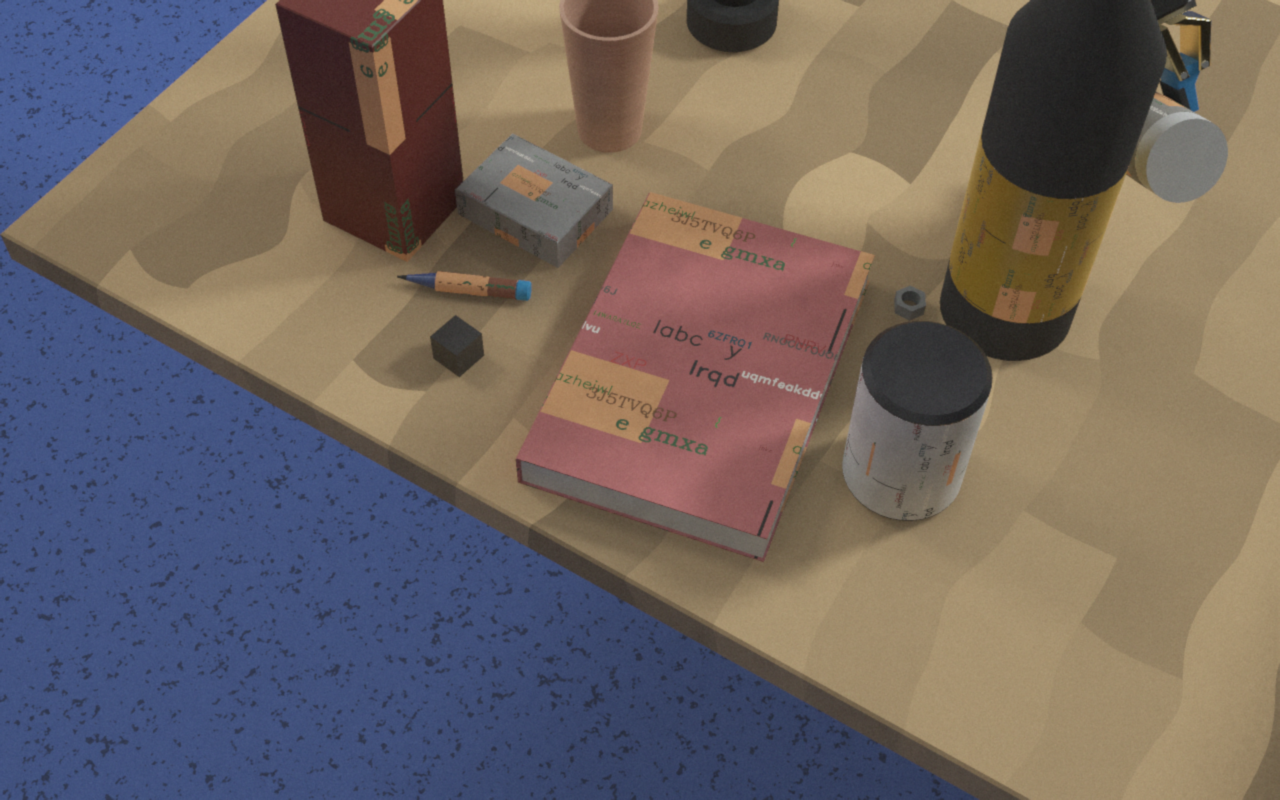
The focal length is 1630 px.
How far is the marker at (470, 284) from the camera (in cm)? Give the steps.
True size ≈ 9.1 cm
Edges: (397, 276), (530, 291)
Size in the image = √((530 − 397)² + (291 − 276)²) = 134 px
Distance = focal length × true size / size in the image = 1630 × 9.1 / 134 = 110.7 cm
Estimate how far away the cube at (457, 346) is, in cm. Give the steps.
True size ≈ 3.1 cm
Edges: (439, 328), (474, 363)
Size in the image = √((474 − 439)² + (363 − 328)²) = 49 px
Distance = focal length × true size / size in the image = 1630 × 3.1 / 49 = 103.1 cm
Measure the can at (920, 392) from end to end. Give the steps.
True size ≈ 12.5 cm
Edges: (883, 516), (942, 324)
Size in the image = √((942 − 883)² + (516 − 324)²) = 201 px
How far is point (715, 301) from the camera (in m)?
1.054
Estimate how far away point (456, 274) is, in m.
1.085
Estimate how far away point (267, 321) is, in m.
1.076
